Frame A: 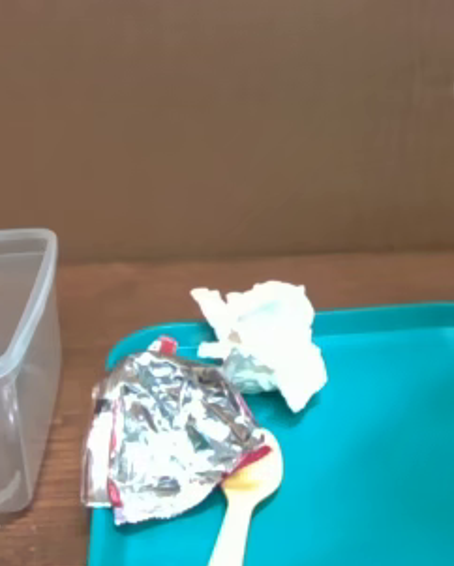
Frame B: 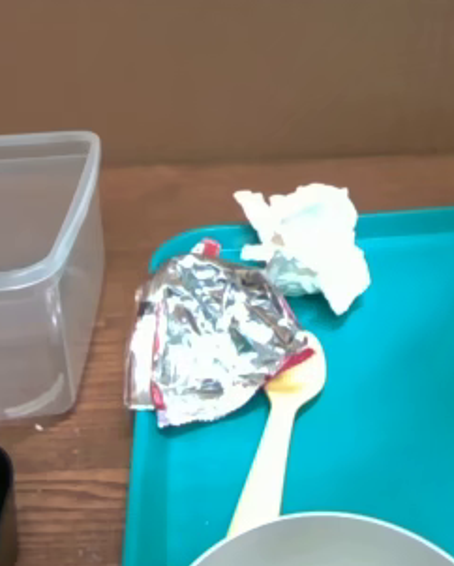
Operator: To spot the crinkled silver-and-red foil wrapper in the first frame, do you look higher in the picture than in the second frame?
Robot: no
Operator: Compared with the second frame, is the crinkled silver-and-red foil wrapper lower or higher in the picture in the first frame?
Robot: lower
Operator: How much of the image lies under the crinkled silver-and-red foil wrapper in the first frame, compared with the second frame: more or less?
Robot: less
